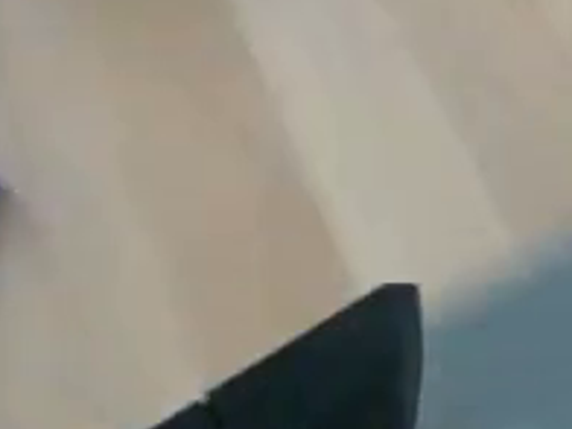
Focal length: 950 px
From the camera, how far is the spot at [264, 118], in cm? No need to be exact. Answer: 31 centimetres
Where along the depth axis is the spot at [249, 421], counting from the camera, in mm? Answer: 76 millimetres
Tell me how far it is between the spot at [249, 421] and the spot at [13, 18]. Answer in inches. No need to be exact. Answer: 12 inches
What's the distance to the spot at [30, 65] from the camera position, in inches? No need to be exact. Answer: 13 inches
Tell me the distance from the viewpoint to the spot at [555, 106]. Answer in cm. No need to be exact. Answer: 29 centimetres
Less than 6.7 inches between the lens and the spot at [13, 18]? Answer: no
